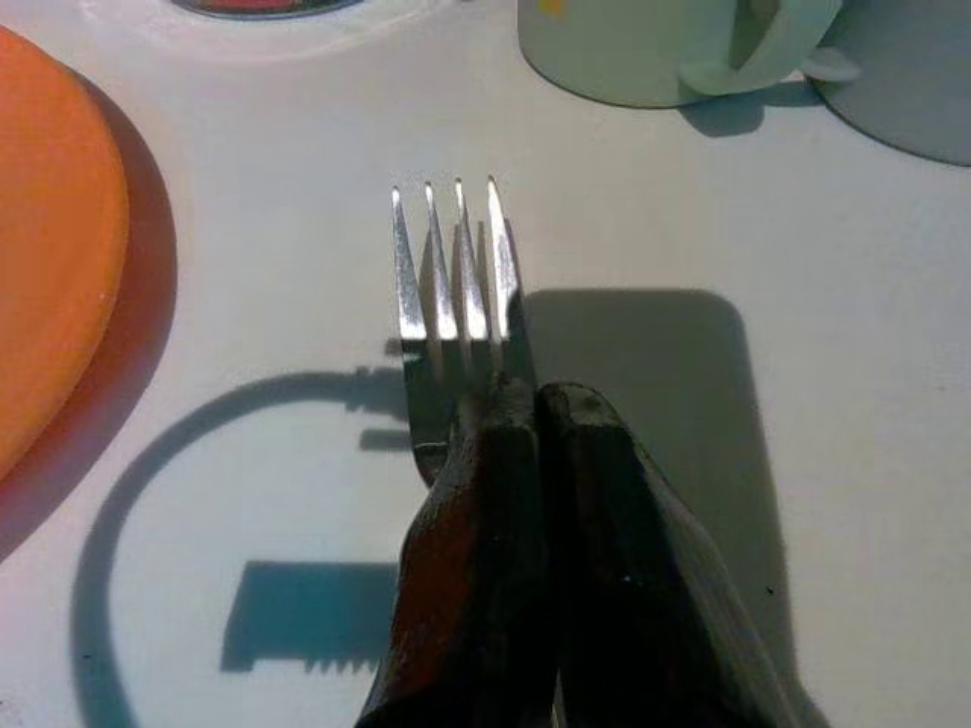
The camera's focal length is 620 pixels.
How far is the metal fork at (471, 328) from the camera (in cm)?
13.1
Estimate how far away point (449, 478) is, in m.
0.077
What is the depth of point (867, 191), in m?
0.153
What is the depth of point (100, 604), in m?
0.102
